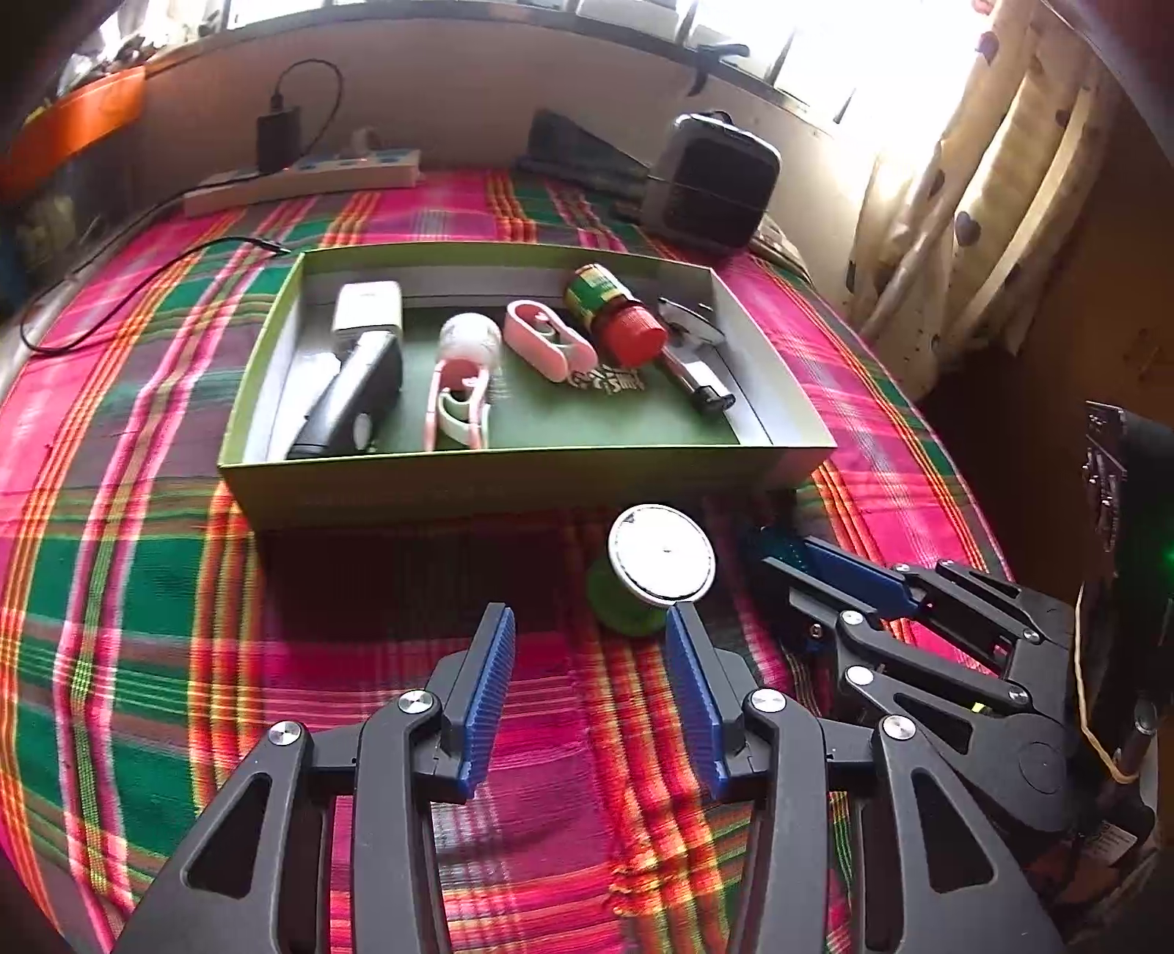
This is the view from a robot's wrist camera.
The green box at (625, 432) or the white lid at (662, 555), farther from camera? the green box
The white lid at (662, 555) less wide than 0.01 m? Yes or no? No.
